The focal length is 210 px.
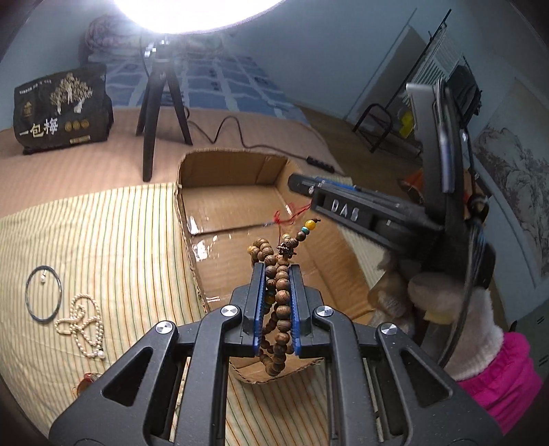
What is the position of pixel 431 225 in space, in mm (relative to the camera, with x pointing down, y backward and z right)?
(4, -82, 76)

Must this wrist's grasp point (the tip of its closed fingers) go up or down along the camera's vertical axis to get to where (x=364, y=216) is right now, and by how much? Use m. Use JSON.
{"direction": "up", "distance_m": 0.035}

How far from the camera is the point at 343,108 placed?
1.848 m

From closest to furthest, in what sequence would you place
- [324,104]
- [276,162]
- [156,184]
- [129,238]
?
[129,238] → [156,184] → [276,162] → [324,104]

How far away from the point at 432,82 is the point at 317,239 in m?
2.090

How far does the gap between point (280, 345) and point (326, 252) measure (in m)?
0.187

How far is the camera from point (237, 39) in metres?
1.083

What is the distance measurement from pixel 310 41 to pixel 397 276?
5.848 feet

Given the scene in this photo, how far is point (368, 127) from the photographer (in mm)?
2075

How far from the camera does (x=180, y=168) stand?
0.755 ft

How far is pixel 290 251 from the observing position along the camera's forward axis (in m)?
0.131

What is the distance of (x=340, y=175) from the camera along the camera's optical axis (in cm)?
48.0

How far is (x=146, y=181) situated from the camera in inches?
10.79

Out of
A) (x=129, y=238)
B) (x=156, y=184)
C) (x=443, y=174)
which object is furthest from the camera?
(x=156, y=184)

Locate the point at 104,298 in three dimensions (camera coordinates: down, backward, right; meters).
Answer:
(0.087, -0.157, -0.180)

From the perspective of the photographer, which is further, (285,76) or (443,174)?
(285,76)

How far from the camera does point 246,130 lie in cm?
45.0

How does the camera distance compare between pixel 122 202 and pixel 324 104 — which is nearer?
pixel 122 202

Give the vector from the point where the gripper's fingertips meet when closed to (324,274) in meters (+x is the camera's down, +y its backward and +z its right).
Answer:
(0.043, -0.142, 0.068)

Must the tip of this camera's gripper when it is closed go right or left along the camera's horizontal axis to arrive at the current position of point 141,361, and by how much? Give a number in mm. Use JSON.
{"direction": "left", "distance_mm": 46}

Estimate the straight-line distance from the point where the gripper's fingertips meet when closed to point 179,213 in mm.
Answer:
117

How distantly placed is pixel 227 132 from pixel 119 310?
15.09 inches

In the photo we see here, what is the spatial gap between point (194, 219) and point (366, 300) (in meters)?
0.231

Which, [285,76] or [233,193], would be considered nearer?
[233,193]

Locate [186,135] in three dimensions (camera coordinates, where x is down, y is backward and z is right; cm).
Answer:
(-14.7, -33.9, -15.9)

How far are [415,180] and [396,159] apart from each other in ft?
2.221

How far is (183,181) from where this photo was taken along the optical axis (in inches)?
10.56
